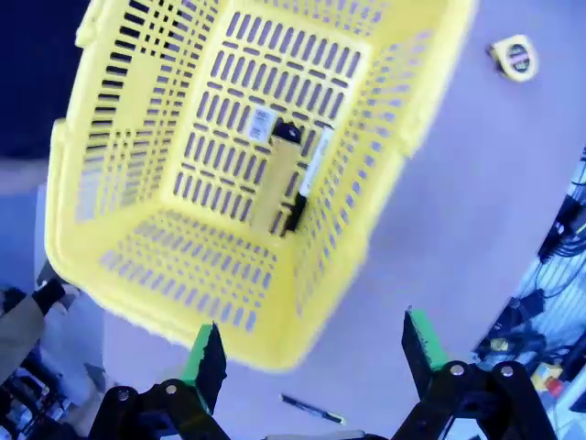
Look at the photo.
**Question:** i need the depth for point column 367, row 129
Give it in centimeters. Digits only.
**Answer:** 27.2

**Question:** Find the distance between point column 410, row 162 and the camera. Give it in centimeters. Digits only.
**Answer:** 38.6

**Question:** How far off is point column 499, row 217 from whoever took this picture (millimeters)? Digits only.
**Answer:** 395

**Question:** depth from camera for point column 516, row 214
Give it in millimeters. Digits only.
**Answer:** 391

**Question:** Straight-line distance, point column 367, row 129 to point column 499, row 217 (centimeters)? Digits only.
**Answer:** 26.4

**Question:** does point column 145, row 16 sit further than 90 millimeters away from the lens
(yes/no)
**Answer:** yes

